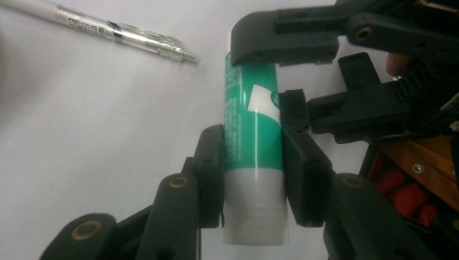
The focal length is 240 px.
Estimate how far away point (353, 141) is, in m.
0.149
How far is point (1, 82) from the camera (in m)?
0.144
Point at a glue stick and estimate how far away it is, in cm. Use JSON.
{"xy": [256, 203], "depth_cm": 7.5}
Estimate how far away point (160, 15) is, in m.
0.185
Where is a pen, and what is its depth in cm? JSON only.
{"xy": [161, 44], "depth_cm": 17.0}
